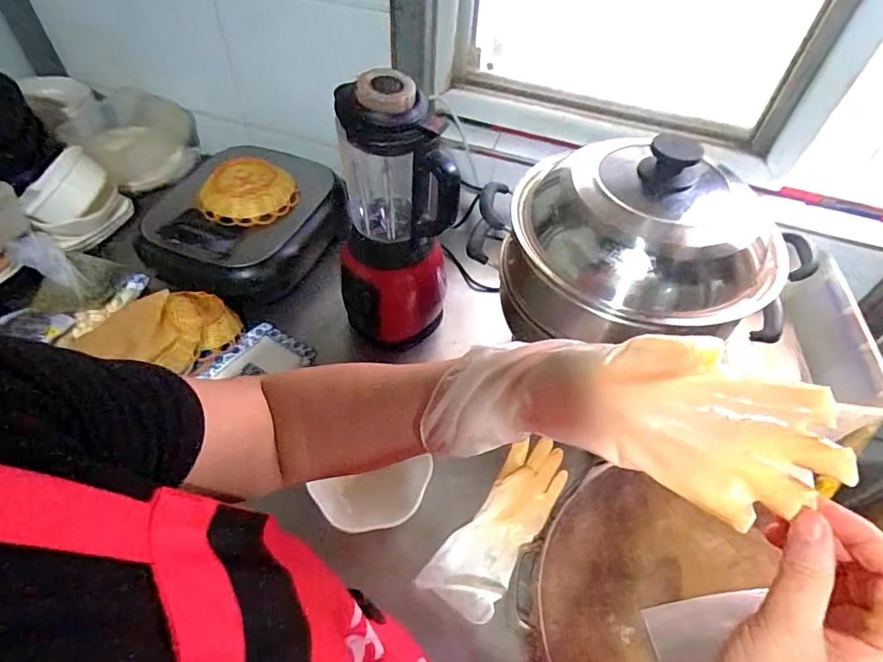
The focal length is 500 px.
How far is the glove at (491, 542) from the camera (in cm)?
69.5
